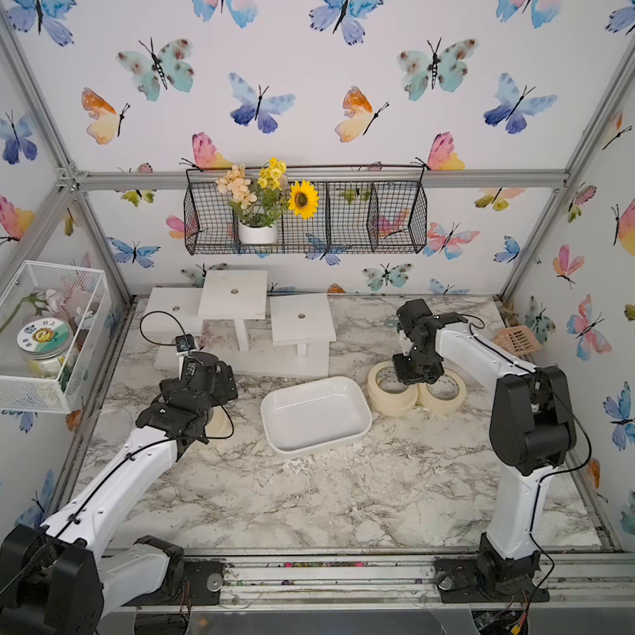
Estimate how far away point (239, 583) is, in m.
0.759
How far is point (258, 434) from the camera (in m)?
0.948
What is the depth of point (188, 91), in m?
0.830
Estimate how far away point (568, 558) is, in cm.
79.3
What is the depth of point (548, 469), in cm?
56.0
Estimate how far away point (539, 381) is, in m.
0.564
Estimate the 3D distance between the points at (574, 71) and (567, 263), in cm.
41.5
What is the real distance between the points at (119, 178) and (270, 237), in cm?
38.9
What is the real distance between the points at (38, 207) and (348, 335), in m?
0.811
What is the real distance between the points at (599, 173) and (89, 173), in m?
1.186
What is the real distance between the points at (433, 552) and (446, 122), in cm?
91.1
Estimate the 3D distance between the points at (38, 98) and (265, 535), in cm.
100.4
